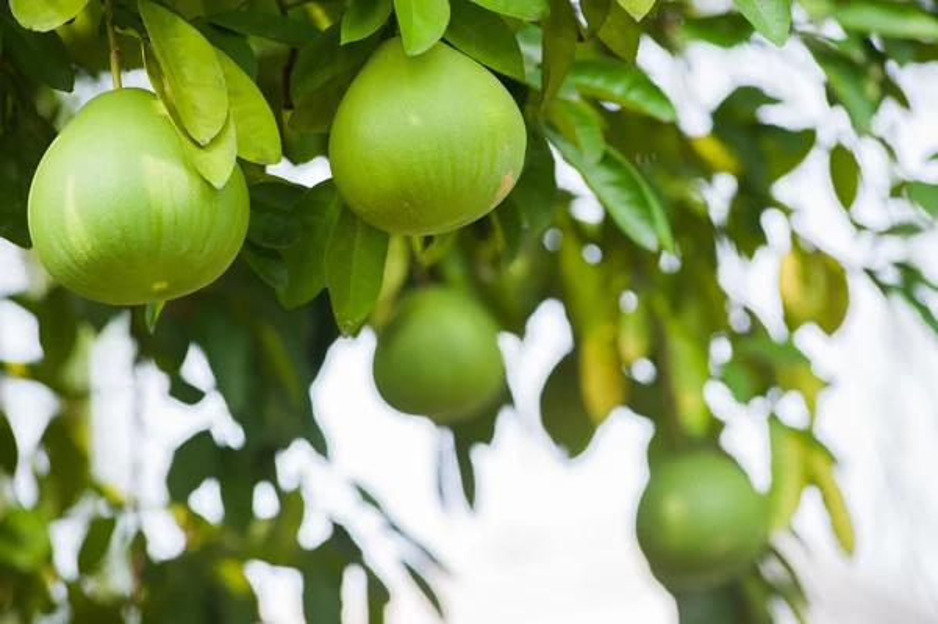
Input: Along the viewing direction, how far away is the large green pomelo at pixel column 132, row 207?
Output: 1.18m
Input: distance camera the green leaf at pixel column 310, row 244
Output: 1.40m
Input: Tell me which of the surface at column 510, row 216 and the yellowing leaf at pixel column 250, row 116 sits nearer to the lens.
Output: The yellowing leaf at pixel column 250, row 116
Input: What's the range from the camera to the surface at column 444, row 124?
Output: 1.24m
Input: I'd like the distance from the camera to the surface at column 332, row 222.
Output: 1.40m
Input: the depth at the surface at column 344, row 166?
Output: 1.26m
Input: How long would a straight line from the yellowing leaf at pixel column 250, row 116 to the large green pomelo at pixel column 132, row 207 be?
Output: 0.12m
